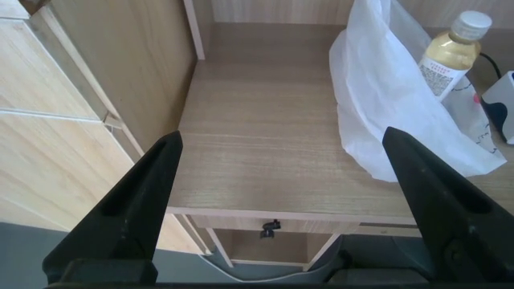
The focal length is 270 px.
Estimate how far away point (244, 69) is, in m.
0.530
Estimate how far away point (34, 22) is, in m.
0.220
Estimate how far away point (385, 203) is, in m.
0.373
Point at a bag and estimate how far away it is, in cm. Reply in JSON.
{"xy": [384, 97], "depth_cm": 36.2}
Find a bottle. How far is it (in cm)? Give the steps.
Location: (452, 52)
Edge pixels: (437, 35), (471, 65)
Apparent size = sqrt((471 - 437)^2 + (65 - 35)^2) = 45 px
Real size: about 5.8 cm
Distance = focal length * real size / apparent size = 270 * 5.8 / 45 = 34.8 cm
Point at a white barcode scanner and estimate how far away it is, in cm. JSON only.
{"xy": [499, 95], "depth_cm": 44.1}
